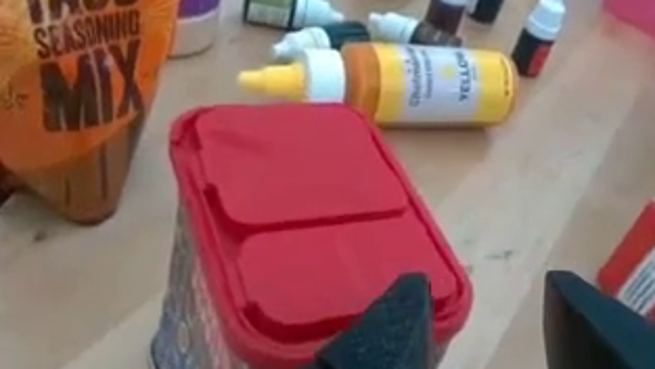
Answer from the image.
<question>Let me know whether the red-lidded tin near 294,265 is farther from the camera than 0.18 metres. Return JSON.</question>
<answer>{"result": false}</answer>
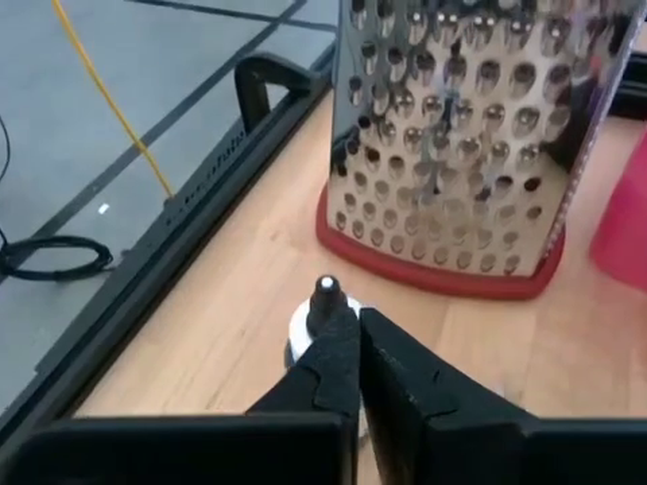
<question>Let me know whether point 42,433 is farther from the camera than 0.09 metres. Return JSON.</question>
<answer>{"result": false}</answer>
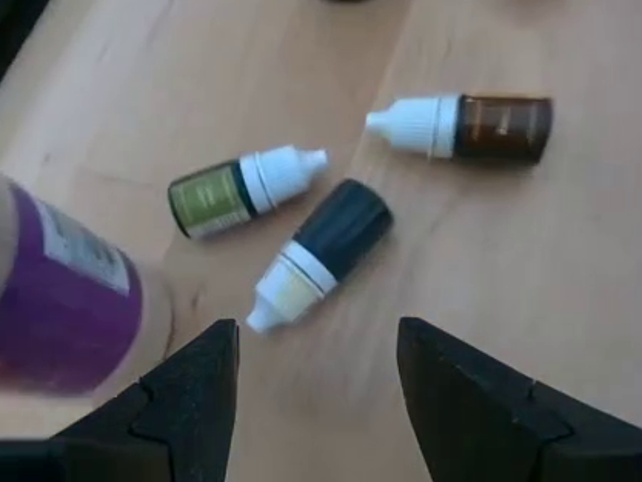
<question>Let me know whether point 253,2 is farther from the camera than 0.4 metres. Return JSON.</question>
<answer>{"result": false}</answer>
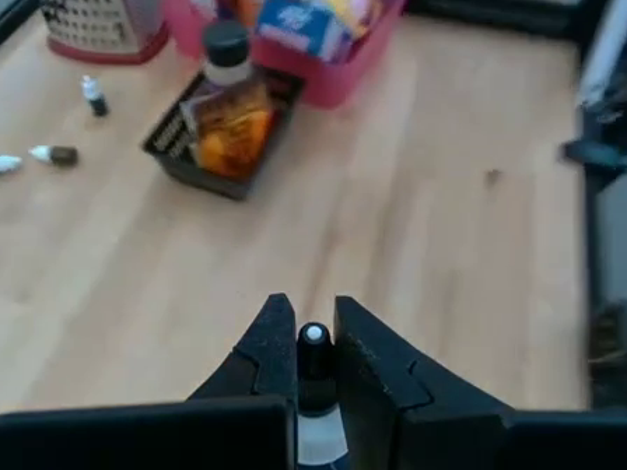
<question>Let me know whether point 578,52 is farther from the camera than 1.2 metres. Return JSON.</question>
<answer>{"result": false}</answer>
